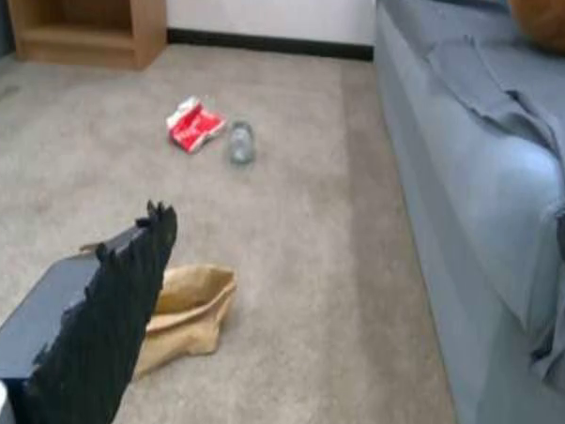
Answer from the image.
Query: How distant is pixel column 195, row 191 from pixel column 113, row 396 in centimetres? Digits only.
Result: 92.5
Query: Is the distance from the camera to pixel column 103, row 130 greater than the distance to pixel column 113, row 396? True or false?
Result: true
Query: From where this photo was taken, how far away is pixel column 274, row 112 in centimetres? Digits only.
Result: 137.5
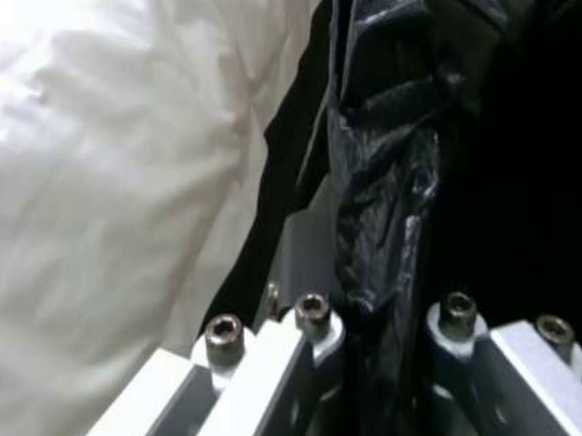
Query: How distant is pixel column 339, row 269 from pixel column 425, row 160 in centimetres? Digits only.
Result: 2.9
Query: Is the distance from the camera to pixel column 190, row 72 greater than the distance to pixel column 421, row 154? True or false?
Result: true
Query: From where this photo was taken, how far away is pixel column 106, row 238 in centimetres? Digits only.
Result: 33.4
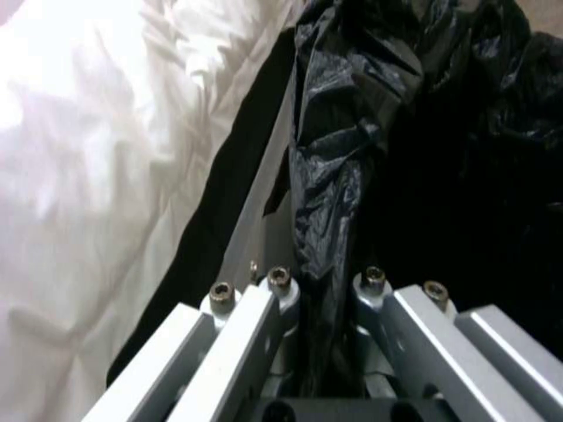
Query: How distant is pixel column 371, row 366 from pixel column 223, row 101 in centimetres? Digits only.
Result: 47.2
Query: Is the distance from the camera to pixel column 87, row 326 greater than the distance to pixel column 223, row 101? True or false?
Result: false
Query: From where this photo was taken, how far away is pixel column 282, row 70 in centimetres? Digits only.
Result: 90.8
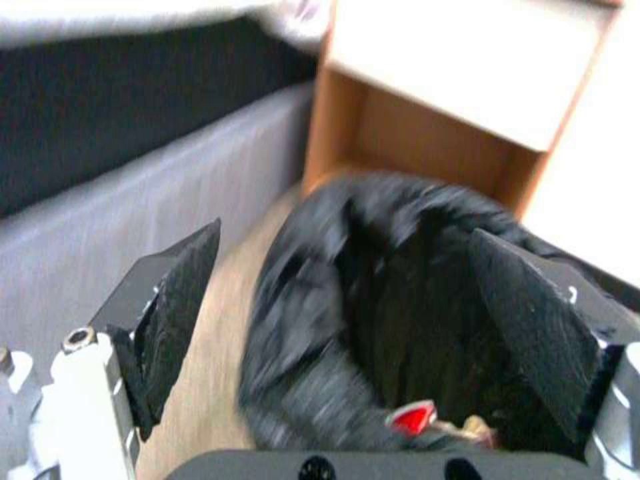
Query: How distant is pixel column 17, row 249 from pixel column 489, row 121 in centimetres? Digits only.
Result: 59.4
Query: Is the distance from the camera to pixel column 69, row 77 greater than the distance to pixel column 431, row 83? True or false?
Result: false
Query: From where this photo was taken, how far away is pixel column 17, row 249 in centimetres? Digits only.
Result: 29.0
